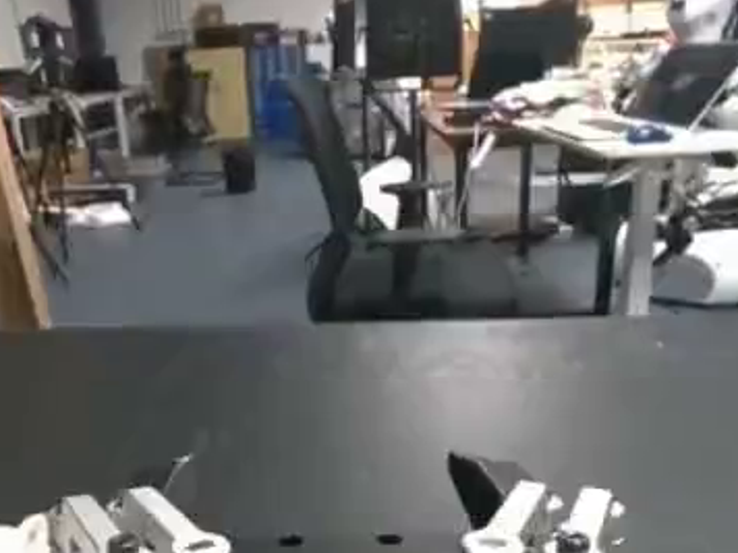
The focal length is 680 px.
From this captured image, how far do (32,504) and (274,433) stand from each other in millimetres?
166

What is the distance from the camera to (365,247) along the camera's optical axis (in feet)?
5.507

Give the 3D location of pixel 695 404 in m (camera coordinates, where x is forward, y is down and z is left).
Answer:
(0.504, 0.092, -0.231)

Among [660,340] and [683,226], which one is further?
[683,226]

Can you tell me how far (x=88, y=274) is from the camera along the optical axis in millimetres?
3529

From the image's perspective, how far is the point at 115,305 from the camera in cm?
308.8

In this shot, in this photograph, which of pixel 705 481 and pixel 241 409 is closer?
pixel 705 481

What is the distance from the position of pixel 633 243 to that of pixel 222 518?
1522mm

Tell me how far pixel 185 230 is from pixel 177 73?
111.16 inches

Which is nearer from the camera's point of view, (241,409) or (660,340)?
(241,409)

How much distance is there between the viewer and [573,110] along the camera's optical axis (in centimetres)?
205.5

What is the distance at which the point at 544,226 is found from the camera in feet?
11.964

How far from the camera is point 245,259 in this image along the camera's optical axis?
12.090 feet

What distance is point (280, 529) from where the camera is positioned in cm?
37.5

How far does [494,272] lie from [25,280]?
46.25 inches

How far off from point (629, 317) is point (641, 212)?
3.636 feet

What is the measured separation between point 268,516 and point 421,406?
0.523 feet

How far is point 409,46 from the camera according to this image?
2266 millimetres

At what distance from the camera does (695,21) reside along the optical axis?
2576 millimetres

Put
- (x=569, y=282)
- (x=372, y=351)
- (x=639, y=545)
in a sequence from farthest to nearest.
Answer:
(x=569, y=282), (x=372, y=351), (x=639, y=545)

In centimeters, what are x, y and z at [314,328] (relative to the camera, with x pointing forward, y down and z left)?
(65.5, 5.1, 5.5)

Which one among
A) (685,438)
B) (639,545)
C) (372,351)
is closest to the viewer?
(639,545)

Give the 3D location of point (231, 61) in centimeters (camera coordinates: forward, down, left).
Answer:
(663.2, -211.6, 137.1)
